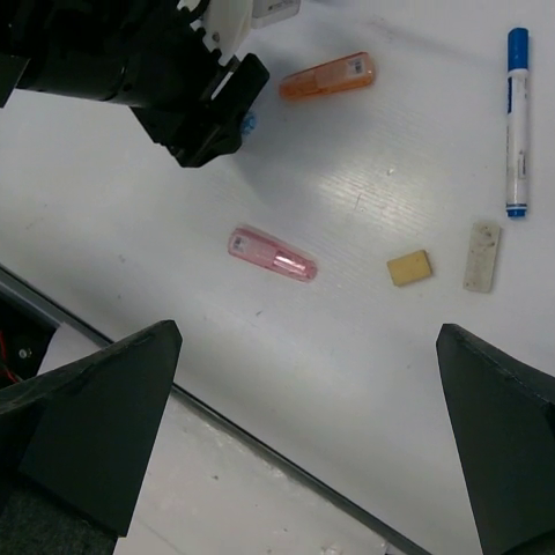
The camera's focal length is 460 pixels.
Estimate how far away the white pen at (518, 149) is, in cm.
35.0
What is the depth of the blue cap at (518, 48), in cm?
34.5
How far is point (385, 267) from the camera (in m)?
0.390
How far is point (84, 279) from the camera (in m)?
0.485
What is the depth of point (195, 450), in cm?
44.9
